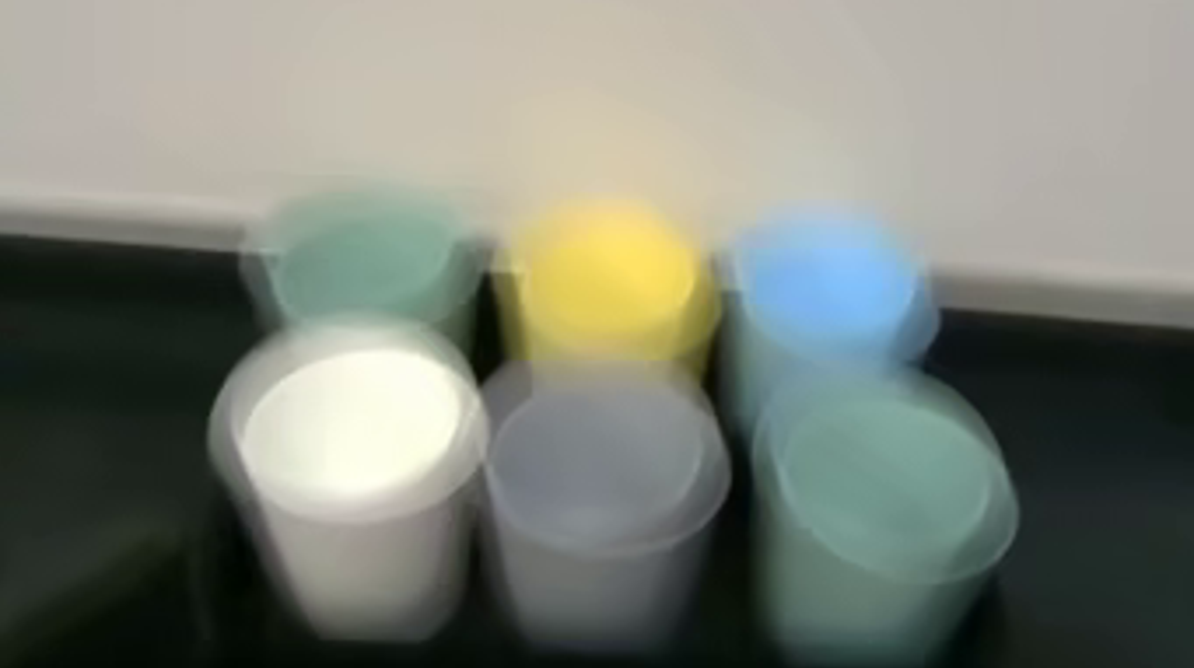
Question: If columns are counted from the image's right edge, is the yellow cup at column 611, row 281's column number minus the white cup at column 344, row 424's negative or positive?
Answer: Negative

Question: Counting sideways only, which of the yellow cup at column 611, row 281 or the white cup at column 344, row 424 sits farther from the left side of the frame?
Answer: The yellow cup

